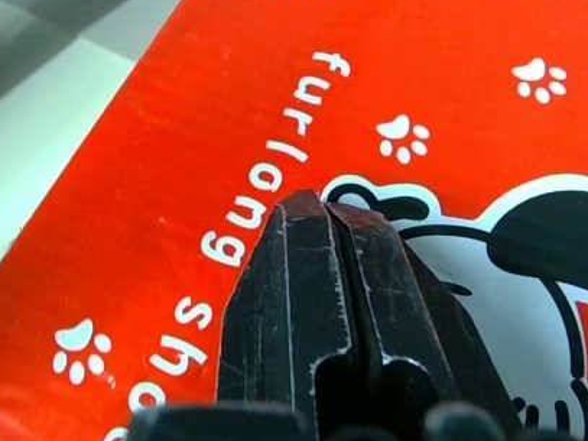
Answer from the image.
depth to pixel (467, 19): 12.8 cm.
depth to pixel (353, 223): 9.4 cm.
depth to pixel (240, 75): 13.1 cm.
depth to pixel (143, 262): 11.6 cm.
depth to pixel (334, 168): 12.1 cm.
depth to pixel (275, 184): 12.1 cm.
